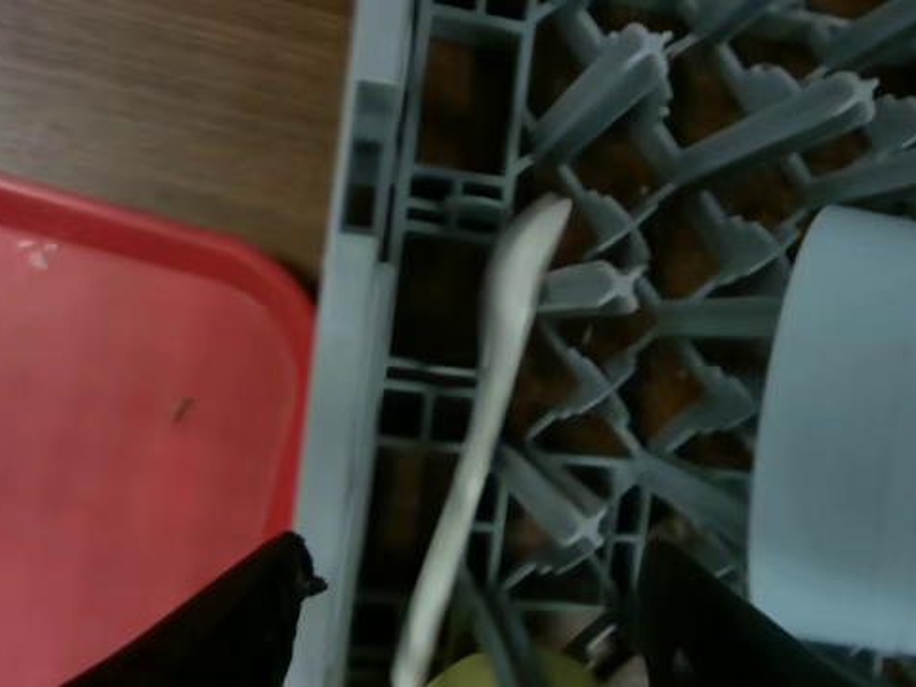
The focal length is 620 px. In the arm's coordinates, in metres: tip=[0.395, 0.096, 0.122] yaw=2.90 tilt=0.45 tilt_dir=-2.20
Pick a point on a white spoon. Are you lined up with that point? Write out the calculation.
White spoon: at (527, 241)
Going straight down, the gripper lands at: (410, 442)
Error right in the picture ≈ 0.024 m
Error up in the picture ≈ 0.058 m
Picture right, in the arm's axes = (cos(yaw), sin(yaw)) = (cos(2.90), sin(2.90)) = (-0.971, 0.239)
Picture up, in the arm's axes = (-sin(yaw), cos(yaw)) = (-0.239, -0.971)
Move = error right × picture right + error up × picture up = 0.024 × (-0.971, 0.239) + 0.058 × (-0.239, -0.971) = (-0.037, -0.051) m
Target = tip + move = (0.395, 0.096) + (-0.037, -0.051) = (0.358, 0.045) m
Length of the move = √((-0.037)² + (-0.051)²) = 0.063 m
Lined up (within 0.02 m)? 0.063 ≥ 0.02, so no
